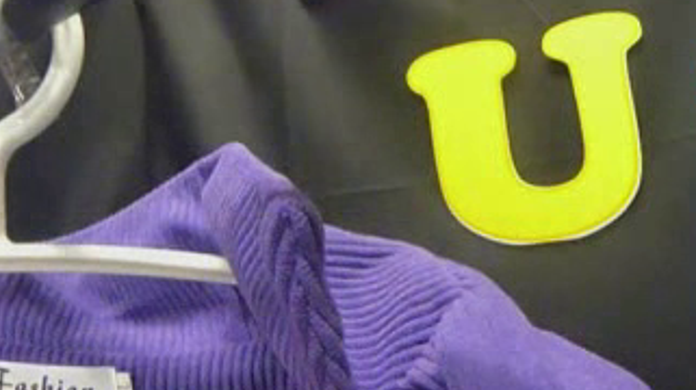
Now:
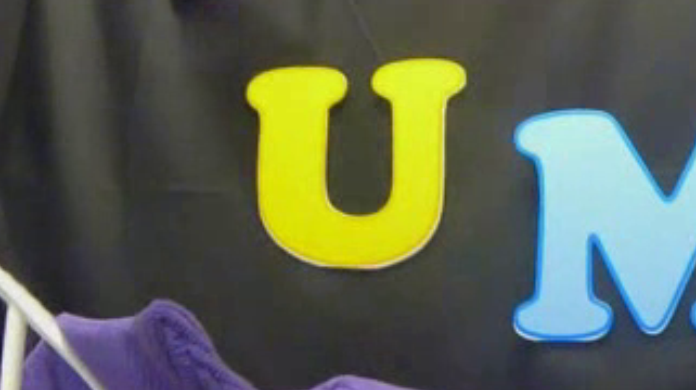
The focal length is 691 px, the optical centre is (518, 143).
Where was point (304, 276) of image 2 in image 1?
[505, 257]
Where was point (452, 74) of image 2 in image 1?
[626, 25]
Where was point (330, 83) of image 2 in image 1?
[497, 55]
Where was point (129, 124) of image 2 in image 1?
[286, 130]
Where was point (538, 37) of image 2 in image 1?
out of view
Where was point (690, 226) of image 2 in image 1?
out of view
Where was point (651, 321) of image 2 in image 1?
out of view
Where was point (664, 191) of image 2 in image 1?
out of view
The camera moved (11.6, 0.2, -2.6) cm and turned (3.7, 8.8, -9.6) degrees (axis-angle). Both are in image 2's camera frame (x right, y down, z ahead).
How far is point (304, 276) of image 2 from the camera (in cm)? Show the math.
Match in image 1: (505, 257)
Lens distortion: too large to triangulate
Depth ≈ 90.2 cm
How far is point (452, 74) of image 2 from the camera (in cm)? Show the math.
Match in image 1: (626, 25)
Lens distortion: too large to triangulate
Depth ≈ 94.0 cm
